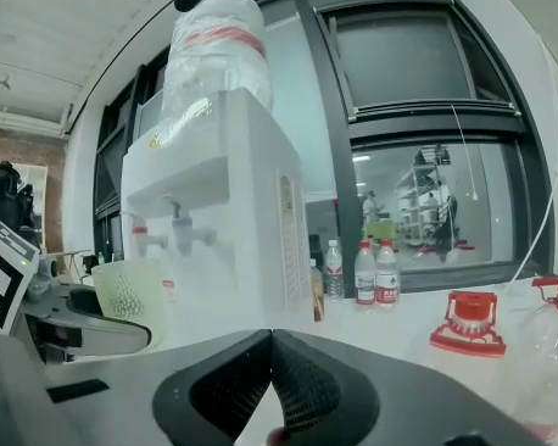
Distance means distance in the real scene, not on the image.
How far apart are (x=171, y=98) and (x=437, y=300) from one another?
35.43 inches

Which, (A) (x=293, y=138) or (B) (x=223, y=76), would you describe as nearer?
(B) (x=223, y=76)

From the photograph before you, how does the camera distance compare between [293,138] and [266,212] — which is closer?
[266,212]

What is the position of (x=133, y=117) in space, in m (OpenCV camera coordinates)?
(-1.387, -1.057, 1.380)

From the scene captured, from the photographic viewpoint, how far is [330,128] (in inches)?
28.05

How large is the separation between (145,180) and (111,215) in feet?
6.757

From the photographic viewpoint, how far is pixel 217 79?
288 millimetres

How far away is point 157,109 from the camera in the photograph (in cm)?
130.4

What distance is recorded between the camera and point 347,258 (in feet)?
2.193

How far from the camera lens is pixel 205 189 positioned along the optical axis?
0.255 metres

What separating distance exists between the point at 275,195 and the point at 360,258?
1.318ft

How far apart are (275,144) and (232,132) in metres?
0.099

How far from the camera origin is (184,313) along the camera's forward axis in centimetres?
26.4

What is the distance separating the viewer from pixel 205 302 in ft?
0.816

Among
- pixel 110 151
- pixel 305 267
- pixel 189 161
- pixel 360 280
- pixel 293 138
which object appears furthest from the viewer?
pixel 110 151

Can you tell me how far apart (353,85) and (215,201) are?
90.3 cm

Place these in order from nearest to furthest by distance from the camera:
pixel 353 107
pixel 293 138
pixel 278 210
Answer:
1. pixel 278 210
2. pixel 353 107
3. pixel 293 138

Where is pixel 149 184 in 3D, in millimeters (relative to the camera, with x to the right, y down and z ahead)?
(-204, -65, 254)

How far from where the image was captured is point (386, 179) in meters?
0.780

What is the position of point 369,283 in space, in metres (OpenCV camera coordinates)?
(0.276, 0.178, 0.506)

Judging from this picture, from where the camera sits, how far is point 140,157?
27.0 centimetres

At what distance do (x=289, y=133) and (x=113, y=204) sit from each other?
1767 mm
